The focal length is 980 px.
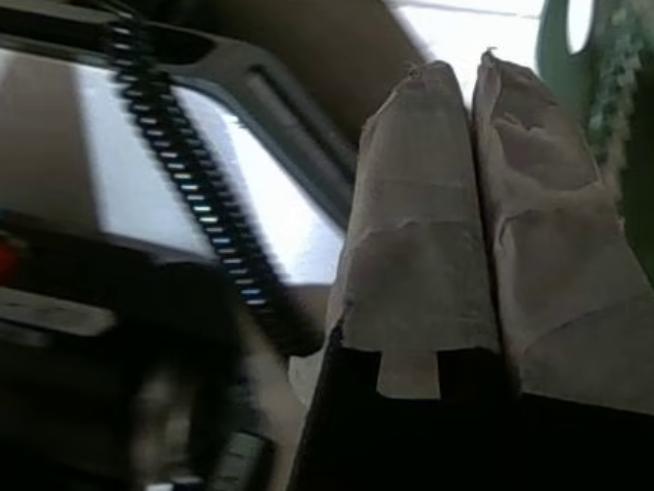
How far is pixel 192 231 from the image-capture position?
504 millimetres

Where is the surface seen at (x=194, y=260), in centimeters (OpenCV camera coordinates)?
(-6.7, 0.7, 51.5)

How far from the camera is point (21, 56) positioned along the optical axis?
475 mm

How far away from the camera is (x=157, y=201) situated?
50.0cm

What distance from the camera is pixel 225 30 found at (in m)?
0.660

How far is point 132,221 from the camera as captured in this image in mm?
509

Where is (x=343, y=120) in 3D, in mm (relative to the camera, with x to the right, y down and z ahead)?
(13, -87, 670)

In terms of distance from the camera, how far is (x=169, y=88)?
1.517 ft

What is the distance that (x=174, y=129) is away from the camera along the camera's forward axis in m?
0.463

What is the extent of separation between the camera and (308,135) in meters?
0.528

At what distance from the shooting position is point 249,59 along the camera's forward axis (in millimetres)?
518
